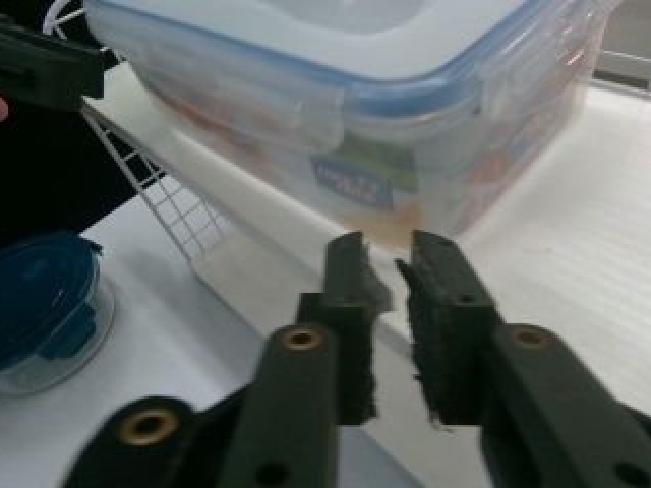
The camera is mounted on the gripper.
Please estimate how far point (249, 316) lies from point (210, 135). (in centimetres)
22.2 centimetres
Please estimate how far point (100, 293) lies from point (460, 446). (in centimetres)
36.0 centimetres
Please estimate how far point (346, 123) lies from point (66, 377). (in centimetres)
40.7 centimetres
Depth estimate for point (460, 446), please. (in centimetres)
27.7 centimetres
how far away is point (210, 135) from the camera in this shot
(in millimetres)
196 millimetres
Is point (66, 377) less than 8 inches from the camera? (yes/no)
no
